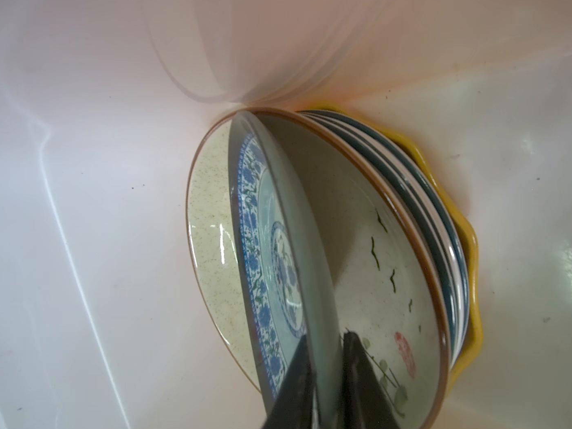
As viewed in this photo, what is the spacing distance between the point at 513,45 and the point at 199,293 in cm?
25.4

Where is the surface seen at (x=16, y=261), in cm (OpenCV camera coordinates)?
(-15.1, 2.4, 18.5)

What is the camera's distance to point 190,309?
241 mm

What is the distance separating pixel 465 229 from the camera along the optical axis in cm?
11.0

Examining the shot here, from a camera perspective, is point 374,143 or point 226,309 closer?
point 374,143

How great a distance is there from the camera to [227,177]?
0.544 feet

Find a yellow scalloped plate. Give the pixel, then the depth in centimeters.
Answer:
(469, 254), 11.1 centimeters

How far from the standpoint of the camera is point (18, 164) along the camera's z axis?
0.176 m

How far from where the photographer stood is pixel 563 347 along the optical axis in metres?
0.120

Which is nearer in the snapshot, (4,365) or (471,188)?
(471,188)

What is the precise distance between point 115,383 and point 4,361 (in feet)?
0.196

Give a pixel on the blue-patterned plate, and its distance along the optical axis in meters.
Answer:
(265, 254), 0.169 meters

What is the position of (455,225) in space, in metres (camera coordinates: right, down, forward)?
(0.074, 0.005, 0.110)

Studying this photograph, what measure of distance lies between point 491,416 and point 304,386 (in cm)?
16.6

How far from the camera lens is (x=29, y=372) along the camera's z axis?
0.632 ft

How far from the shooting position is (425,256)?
0.310 ft

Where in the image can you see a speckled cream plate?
(375, 263)

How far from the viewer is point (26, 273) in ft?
0.616

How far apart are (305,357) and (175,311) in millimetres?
181

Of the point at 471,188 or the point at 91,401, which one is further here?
the point at 91,401
